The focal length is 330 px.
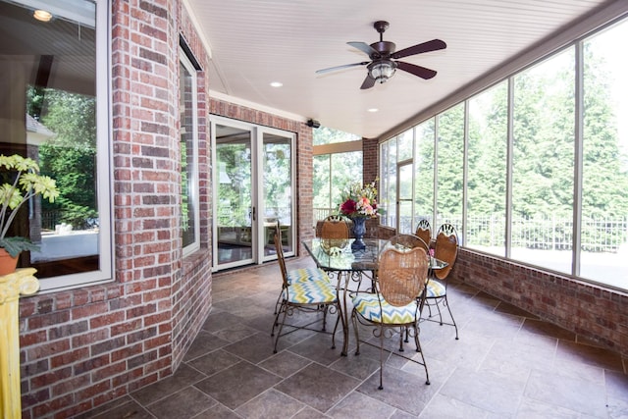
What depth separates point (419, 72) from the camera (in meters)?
2.92

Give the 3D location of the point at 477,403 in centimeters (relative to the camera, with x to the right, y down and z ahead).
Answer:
(97, 115, 194)

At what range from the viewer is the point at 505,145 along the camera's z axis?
388cm

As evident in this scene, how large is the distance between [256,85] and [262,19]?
1.83m

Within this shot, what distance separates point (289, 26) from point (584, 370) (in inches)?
141

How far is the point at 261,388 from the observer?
6.91ft

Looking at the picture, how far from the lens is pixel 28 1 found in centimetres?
187

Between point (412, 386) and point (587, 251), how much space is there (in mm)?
2113

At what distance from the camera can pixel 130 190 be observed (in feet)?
6.51

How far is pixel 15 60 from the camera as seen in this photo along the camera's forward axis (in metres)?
2.13

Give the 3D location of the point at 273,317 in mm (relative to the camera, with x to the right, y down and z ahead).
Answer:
(-417, 1105, 3350)

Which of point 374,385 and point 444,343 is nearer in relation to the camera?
point 374,385

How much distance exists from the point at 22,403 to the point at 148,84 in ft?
6.15

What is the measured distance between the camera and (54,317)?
174 cm

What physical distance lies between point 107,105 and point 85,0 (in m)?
0.64

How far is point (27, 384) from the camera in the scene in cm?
167

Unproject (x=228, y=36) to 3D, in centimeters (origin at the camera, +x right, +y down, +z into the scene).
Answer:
(-84, -170, 322)

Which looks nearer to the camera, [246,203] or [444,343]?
[444,343]

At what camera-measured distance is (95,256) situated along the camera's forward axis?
1.98 m

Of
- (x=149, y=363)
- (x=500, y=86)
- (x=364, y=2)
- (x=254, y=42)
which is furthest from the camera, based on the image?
(x=500, y=86)

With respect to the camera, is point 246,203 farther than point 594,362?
Yes

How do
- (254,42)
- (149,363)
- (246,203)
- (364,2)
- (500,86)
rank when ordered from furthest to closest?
(246,203) → (500,86) → (254,42) → (364,2) → (149,363)

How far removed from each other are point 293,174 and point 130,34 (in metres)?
4.48
